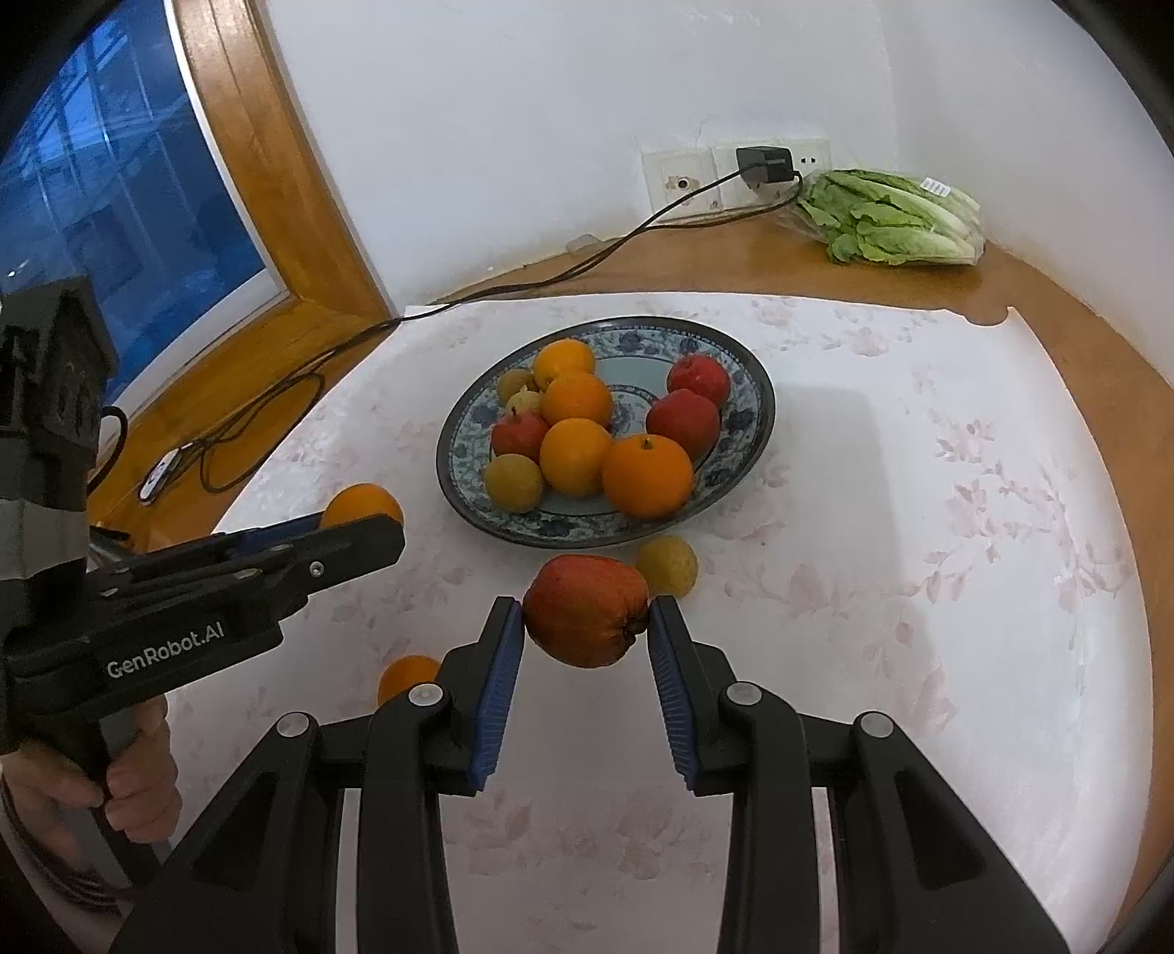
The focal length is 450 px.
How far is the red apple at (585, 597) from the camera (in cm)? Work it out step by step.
Physical span ~ 3.0 cm
Opposite edges: (576, 667), (592, 554)
Apparent span = sqrt((592 - 576)**2 + (667 - 554)**2) = 114 px
Distance = focal length * physical span / apparent span = 450 * 3.0 / 114 = 11.8 cm
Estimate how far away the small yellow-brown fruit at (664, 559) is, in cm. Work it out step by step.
Physical span ~ 2.3 cm
Opposite edges: (654, 539), (684, 596)
Apparent span = sqrt((684 - 654)**2 + (596 - 539)**2) = 64 px
Distance = focal length * physical span / apparent span = 450 * 2.3 / 64 = 16.2 cm
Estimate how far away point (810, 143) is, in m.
0.399
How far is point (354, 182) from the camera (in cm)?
35.1
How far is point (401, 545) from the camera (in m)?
0.152
